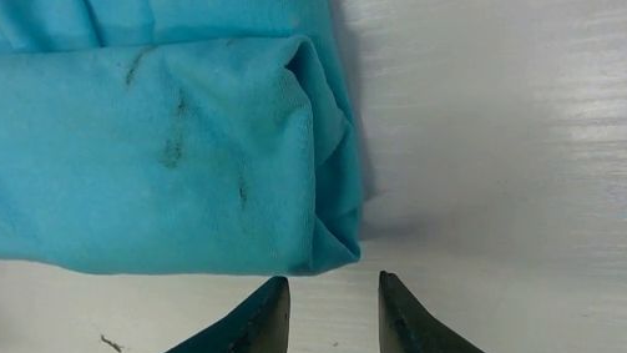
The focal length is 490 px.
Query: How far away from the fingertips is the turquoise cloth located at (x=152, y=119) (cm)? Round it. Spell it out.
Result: seven centimetres
